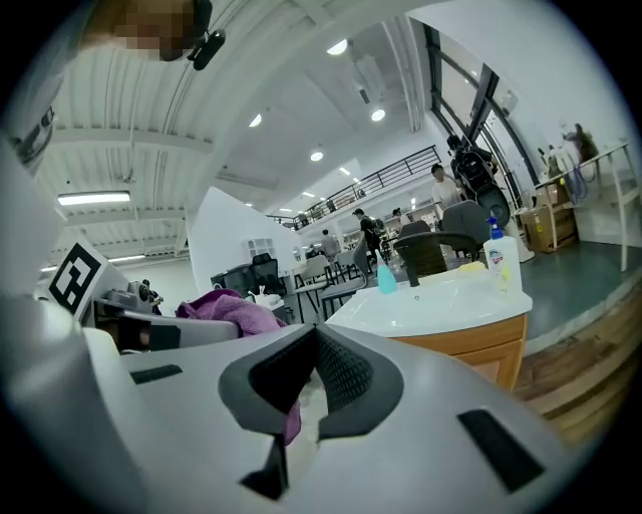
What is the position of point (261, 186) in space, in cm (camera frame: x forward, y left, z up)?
(531.7, 215.1, 248.7)

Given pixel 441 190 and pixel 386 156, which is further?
pixel 386 156

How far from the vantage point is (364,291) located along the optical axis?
0.78 meters

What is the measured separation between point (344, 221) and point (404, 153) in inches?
143.57

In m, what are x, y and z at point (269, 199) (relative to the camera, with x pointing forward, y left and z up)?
(5.836, 1.975, 2.129)

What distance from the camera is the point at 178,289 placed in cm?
337.5

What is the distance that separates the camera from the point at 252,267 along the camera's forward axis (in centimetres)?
256.3

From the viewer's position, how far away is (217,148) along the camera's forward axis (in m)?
1.44

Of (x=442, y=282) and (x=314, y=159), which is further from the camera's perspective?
(x=314, y=159)

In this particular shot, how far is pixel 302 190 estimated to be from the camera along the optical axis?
6028 millimetres

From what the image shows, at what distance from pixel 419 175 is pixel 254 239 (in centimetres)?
602.0

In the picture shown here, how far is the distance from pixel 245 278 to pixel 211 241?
1.19m

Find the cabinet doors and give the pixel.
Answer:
(492, 356)

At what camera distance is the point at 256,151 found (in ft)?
13.77

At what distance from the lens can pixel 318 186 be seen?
249.52 inches

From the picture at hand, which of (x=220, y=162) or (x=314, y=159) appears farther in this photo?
(x=314, y=159)

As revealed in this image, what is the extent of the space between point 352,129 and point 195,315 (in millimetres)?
6227

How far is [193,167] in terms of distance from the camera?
5.412 ft
